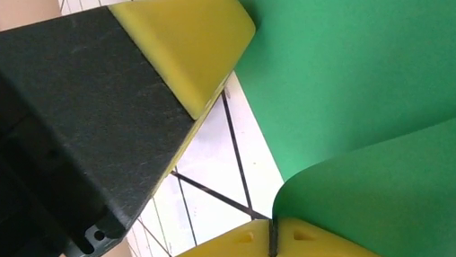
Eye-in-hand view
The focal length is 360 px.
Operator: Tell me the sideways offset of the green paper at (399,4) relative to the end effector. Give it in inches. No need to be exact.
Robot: 1 to the right
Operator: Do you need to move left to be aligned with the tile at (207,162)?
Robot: yep
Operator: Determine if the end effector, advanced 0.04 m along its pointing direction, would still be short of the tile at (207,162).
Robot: yep
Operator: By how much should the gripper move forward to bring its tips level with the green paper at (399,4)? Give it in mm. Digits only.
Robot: 7
